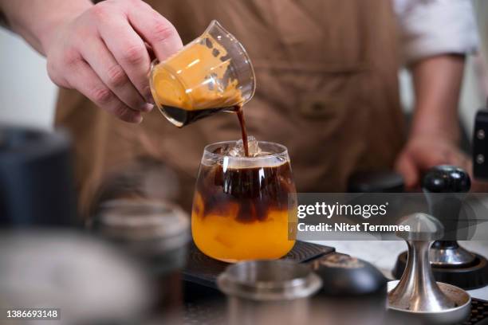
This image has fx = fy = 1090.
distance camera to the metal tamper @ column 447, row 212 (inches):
38.4
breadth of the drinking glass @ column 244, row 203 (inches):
3.2
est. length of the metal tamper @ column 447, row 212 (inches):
3.6
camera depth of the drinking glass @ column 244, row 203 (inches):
34.5
